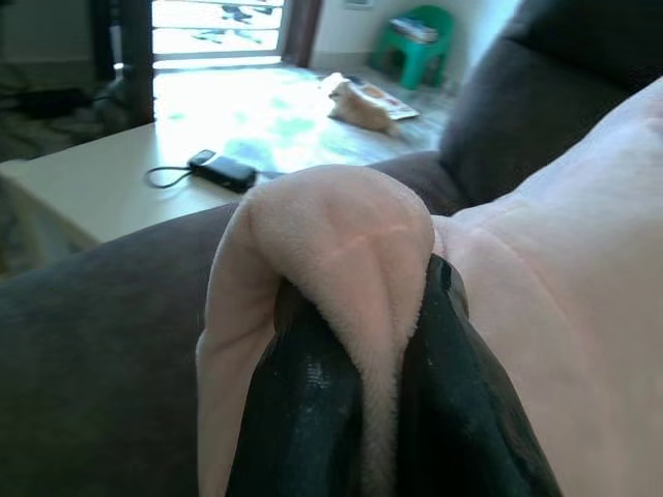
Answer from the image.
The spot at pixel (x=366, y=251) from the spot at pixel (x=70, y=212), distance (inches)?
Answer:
30.2 inches
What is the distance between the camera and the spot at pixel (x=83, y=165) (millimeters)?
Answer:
782 millimeters
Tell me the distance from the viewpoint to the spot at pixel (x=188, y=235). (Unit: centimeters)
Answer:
34.5 centimeters
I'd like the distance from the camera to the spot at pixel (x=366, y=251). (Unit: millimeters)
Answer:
66 millimeters
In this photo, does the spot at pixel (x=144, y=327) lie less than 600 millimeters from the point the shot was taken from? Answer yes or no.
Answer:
Yes
